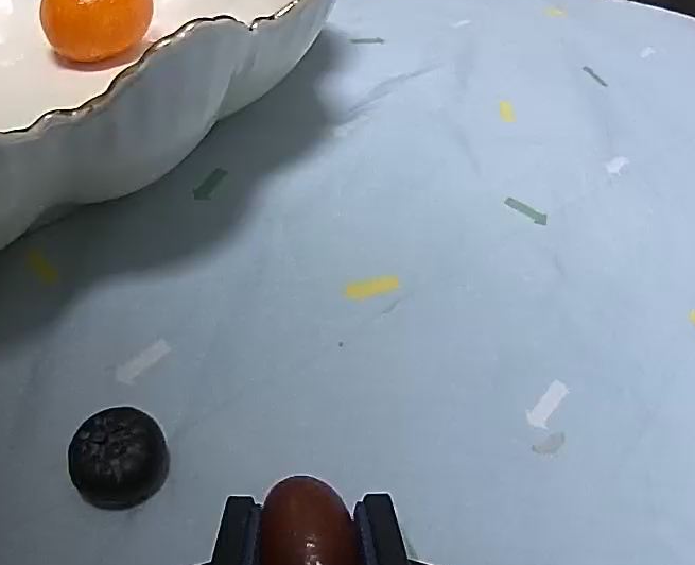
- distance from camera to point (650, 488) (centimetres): 13.2
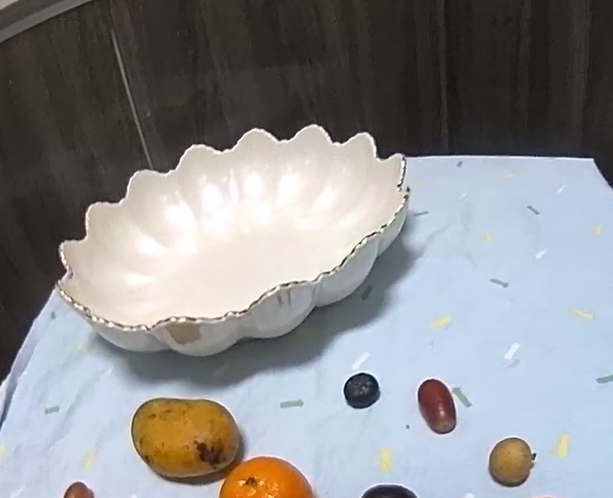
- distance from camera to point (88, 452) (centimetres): 29.6
